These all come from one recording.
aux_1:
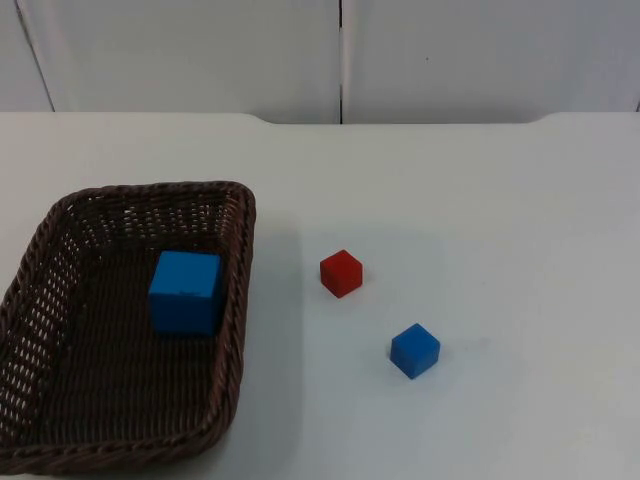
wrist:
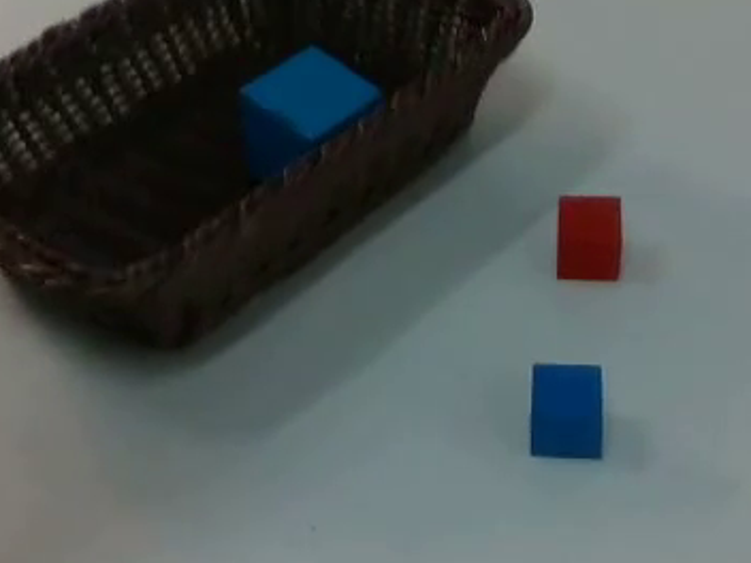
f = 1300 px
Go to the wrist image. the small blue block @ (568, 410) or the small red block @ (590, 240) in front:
small blue block
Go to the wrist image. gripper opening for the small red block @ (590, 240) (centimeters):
2.9
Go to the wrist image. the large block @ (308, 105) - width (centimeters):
6.3
